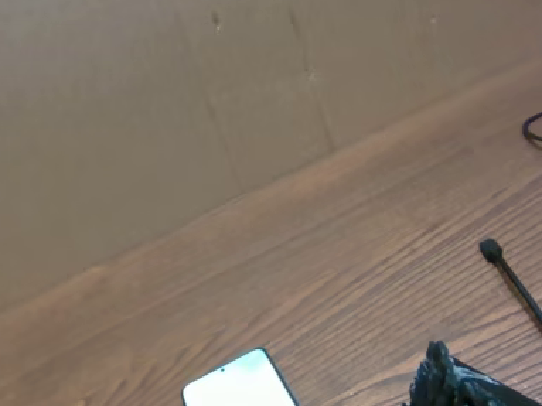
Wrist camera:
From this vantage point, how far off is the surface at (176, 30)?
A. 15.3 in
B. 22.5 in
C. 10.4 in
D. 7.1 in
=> B
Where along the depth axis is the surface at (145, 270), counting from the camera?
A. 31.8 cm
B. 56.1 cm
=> B
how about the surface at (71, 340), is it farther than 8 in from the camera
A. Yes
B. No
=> A
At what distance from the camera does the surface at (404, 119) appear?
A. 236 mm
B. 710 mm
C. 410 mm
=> B
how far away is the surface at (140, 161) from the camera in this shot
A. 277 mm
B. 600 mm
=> B
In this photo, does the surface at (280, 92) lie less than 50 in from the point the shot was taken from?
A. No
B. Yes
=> B
